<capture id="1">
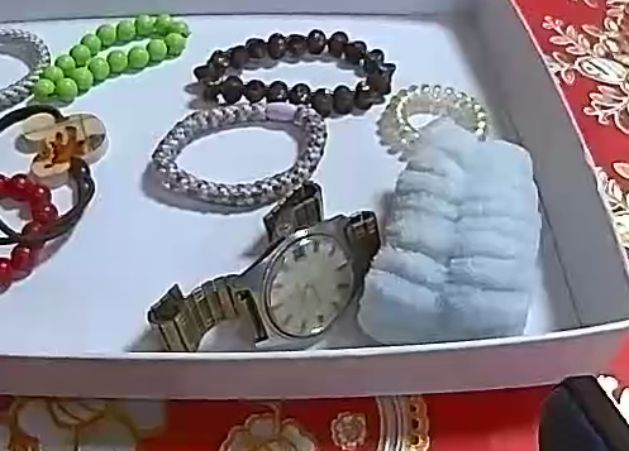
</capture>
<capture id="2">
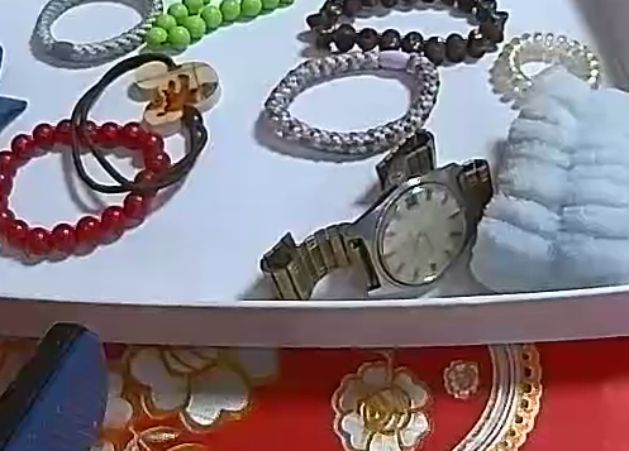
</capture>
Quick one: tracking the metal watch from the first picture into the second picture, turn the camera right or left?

right

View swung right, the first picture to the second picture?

no

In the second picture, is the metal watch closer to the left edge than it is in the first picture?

no

